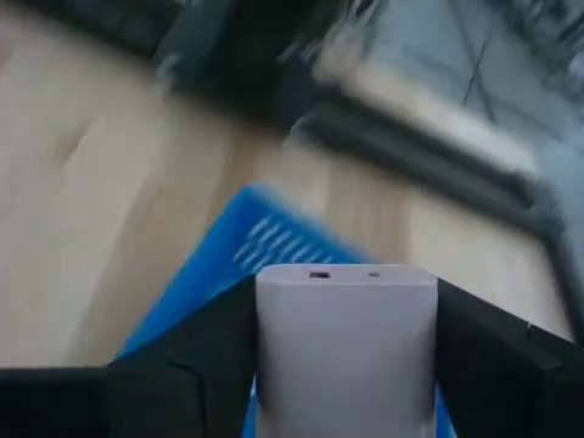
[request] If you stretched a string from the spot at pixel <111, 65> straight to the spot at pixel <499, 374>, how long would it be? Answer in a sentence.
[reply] The estimated distance from the spot at pixel <499, 374> to the spot at pixel <111, 65> is 31 cm.
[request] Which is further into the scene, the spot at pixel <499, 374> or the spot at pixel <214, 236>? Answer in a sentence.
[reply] Ranking the spot at pixel <499, 374> and the spot at pixel <214, 236> by depth, the farther comes out as the spot at pixel <214, 236>.
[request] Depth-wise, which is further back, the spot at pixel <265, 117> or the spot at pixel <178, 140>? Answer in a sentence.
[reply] Out of the spot at pixel <265, 117> and the spot at pixel <178, 140>, the one further from the camera is the spot at pixel <265, 117>.
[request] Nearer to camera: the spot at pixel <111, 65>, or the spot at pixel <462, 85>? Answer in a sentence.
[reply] Between the spot at pixel <462, 85> and the spot at pixel <111, 65>, the nearer to the camera turns out to be the spot at pixel <111, 65>.
